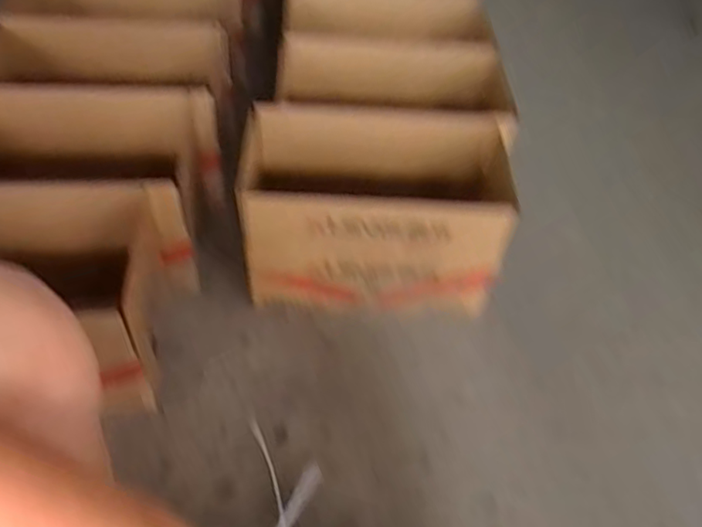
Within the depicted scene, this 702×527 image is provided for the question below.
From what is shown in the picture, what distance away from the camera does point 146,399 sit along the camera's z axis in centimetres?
76.2

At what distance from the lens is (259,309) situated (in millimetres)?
874

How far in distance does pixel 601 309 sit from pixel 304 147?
46.6 centimetres

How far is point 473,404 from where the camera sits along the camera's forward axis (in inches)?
31.70

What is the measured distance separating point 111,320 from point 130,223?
142 millimetres

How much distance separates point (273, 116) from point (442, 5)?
17.69 inches

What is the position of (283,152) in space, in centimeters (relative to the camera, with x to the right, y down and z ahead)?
(-9.6, -15.9, 88.9)

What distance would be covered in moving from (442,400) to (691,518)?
31.7 centimetres

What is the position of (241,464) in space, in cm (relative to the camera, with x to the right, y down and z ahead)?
(-13.4, 24.6, 75.9)

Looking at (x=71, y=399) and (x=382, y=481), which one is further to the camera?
(x=382, y=481)

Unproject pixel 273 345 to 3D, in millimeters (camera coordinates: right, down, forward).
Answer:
(-106, 111, 847)

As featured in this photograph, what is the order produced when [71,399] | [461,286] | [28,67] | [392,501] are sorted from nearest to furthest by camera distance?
1. [71,399]
2. [392,501]
3. [461,286]
4. [28,67]

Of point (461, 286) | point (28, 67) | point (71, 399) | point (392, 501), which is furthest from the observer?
point (28, 67)

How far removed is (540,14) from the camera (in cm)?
226.6

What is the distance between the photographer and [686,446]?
778mm

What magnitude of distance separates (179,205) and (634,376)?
0.624 m

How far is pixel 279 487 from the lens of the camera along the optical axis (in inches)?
28.95

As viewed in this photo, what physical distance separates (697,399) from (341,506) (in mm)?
482

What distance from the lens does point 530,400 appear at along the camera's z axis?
31.68 inches

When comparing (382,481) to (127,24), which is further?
(127,24)

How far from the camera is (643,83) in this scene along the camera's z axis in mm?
2331

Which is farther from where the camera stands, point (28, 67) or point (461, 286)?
point (28, 67)

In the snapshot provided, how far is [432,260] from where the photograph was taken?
2.671 ft
